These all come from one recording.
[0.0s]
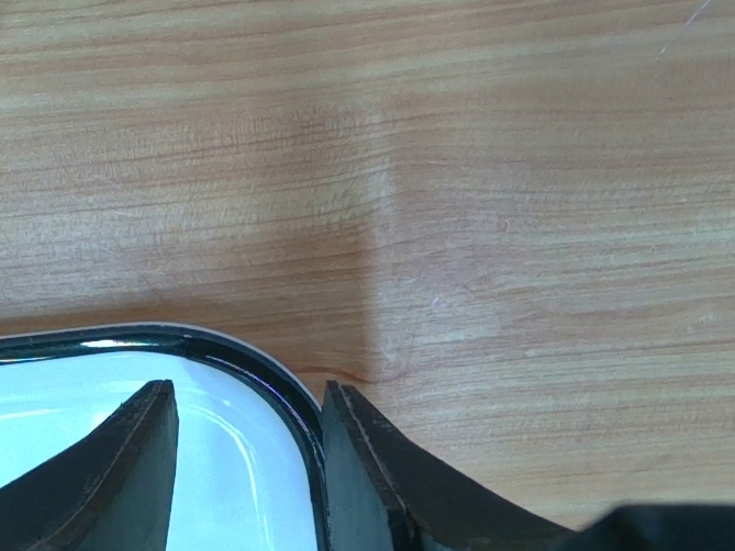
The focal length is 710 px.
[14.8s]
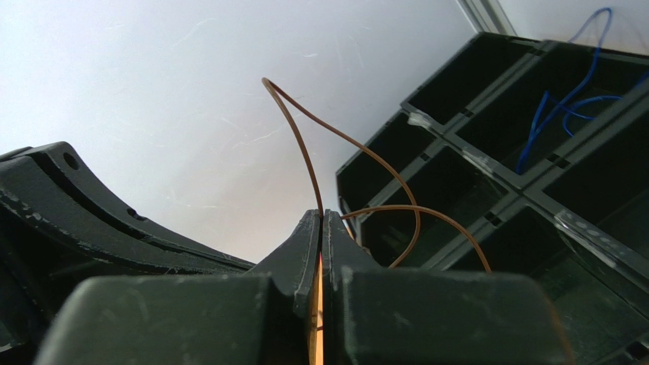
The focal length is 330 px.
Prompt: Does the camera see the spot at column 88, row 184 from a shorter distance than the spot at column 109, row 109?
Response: yes

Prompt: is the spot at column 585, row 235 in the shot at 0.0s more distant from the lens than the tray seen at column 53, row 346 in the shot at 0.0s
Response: yes

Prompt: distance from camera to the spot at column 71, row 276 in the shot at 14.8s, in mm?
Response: 115

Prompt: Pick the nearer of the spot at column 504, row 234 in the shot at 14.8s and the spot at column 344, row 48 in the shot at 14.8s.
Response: spot at column 504, row 234 in the shot at 14.8s

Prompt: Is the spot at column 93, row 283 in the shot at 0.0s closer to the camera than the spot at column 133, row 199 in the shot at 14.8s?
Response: yes

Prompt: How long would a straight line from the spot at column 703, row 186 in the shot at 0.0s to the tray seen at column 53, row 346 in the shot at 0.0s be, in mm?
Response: 153

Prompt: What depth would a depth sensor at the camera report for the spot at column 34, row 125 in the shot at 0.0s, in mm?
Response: 159

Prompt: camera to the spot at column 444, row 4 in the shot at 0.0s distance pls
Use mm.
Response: 164

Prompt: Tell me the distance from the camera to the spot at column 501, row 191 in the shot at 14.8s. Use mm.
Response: 297

